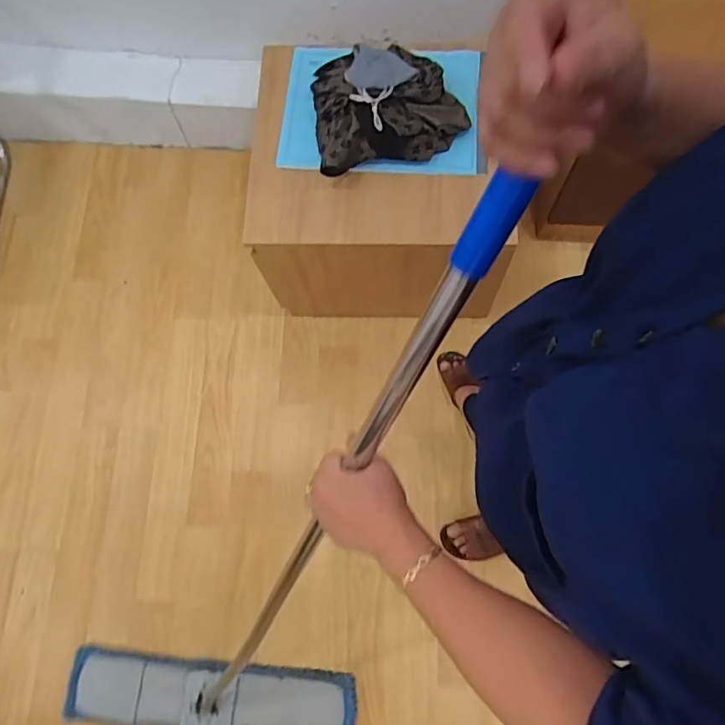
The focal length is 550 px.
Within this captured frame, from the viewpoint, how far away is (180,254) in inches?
60.13

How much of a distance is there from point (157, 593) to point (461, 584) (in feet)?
3.576

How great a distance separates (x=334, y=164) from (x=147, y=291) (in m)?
0.745

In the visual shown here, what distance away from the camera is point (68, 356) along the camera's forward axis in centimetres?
143.4

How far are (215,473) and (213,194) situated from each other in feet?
2.547

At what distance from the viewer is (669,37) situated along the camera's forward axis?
38.24 inches

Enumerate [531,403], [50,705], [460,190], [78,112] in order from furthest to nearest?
[78,112]
[50,705]
[460,190]
[531,403]

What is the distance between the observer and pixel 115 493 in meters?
1.306

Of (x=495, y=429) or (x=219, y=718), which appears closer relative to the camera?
(x=495, y=429)

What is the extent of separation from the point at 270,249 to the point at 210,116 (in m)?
0.594

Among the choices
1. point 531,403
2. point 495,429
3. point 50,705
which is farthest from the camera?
point 50,705

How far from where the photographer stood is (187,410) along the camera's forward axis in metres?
1.347

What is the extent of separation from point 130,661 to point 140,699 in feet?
0.247

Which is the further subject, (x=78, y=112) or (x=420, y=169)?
(x=78, y=112)

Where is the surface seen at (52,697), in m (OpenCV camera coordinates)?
(-0.662, 0.717, 1.197)

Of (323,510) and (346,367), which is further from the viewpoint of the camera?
(346,367)

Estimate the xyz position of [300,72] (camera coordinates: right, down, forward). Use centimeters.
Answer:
(-13.2, -62.8, 117.6)

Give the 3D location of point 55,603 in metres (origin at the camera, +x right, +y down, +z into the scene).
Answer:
(-0.683, 0.536, 1.242)

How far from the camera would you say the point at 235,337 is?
1.413 m

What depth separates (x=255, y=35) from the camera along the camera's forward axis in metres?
1.300

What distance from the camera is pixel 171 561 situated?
4.265ft

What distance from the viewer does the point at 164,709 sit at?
116.3 centimetres

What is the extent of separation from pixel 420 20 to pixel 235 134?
0.563m
